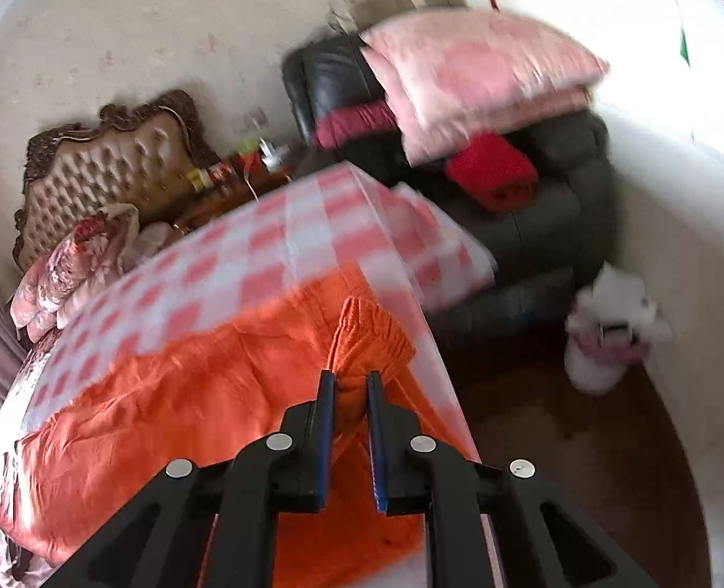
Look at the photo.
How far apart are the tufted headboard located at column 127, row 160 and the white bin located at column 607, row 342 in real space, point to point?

The straight-line distance between the tufted headboard located at column 127, row 160 and the white bin located at column 607, row 342 is 2042 mm.

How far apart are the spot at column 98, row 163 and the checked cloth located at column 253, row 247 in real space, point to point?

The straight-line distance between the spot at column 98, row 163 and the checked cloth located at column 253, row 247 is 1650 mm.

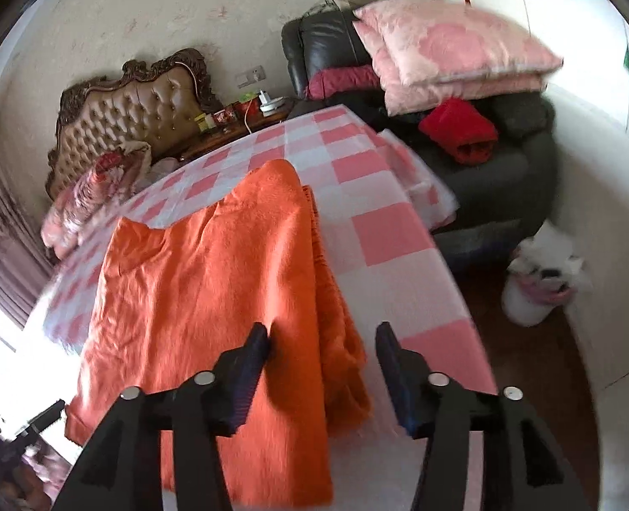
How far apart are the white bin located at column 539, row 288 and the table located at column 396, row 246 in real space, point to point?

The straight-line distance between the white bin located at column 539, row 288 and the table located at column 396, row 246 is 652 mm.

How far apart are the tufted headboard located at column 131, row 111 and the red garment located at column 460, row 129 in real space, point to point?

The straight-line distance between the tufted headboard located at column 131, row 111 and the red garment located at column 460, row 129 is 1775 mm.

